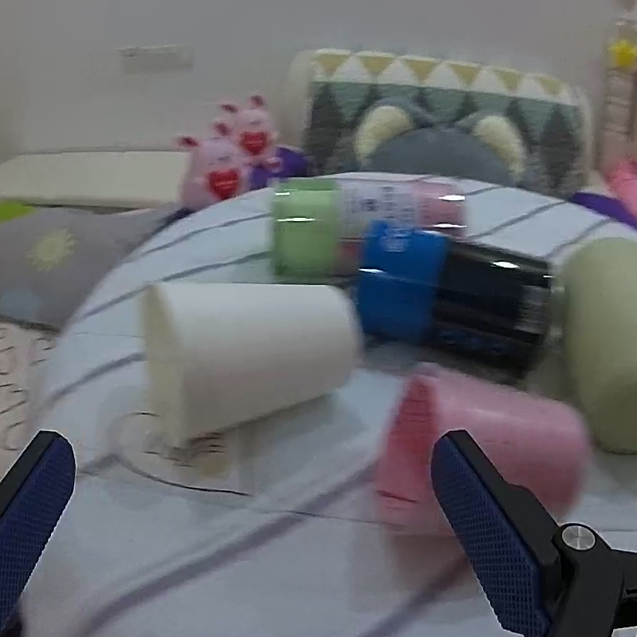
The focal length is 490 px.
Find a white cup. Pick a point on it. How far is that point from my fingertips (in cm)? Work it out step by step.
Where the fingertips would meet: pixel (248, 428), depth ≈ 13.1 cm
White cup: pixel (245, 358), depth ≈ 19.4 cm
Forward = object depth − fingertip depth = 19.4 − 13.1 = 6.3 cm
Right of the fingertips ≈ -0.1 cm
Down from the fingertips ≈ -1.1 cm
Total distance = √(forward² + right² + down²) = √(6.3² + (-0.1)² + (-1.1)²) = 6.4 cm
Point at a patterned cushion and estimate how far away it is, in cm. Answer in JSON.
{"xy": [445, 119], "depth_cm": 96.4}
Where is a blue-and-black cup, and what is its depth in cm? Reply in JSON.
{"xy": [453, 302], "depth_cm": 24.0}
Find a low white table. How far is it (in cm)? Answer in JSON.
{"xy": [77, 175], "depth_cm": 137.2}
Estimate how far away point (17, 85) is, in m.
1.52
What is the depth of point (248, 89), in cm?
130.1
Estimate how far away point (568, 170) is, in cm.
91.1
